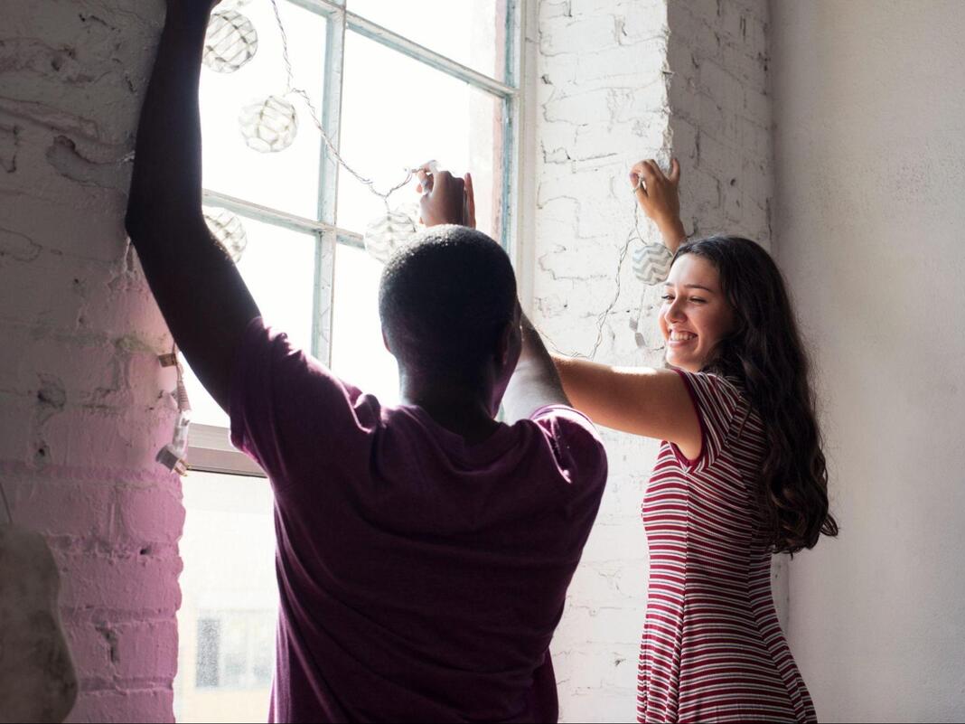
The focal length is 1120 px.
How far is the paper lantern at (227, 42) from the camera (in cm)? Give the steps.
Edges: (230, 9), (230, 73)
Actual span ≈ 8.0 cm
Span in the image = 73 − 9 = 64 px
Distance = focal length × actual span / span in the image = 1120 × 8.0 / 64 = 140.0 cm
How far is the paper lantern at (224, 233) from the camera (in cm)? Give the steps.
Edges: (204, 206), (242, 255)
Actual span ≈ 7.8 cm
Span in the image = √((242 − 204)² + (255 − 206)²) = 62 px
Distance = focal length × actual span / span in the image = 1120 × 7.8 / 62 = 140.9 cm
